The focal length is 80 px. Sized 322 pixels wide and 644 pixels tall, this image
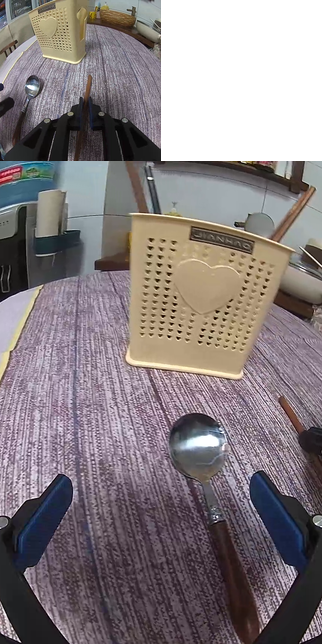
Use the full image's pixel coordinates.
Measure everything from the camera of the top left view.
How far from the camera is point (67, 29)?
0.397ft

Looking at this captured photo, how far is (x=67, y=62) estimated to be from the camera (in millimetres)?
192

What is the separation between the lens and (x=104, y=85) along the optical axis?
14.6cm

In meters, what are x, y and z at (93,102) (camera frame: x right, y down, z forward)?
(0.021, 0.038, 0.127)

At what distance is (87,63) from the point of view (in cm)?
18.3

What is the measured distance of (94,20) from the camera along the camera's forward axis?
2.001ft

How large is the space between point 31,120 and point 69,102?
0.086m

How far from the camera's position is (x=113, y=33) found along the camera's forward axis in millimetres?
333

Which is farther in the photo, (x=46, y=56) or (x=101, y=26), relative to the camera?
(x=101, y=26)

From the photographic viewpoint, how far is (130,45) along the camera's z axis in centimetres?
25.3

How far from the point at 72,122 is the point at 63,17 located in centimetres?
16.0

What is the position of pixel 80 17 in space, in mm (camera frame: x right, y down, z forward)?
(-2, -118, 109)

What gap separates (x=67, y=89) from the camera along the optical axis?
0.144m

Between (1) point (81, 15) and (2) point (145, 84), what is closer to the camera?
(1) point (81, 15)

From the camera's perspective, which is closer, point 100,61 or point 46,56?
point 100,61

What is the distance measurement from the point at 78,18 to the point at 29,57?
0.229 meters

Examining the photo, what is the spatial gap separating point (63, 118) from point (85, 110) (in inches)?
2.19
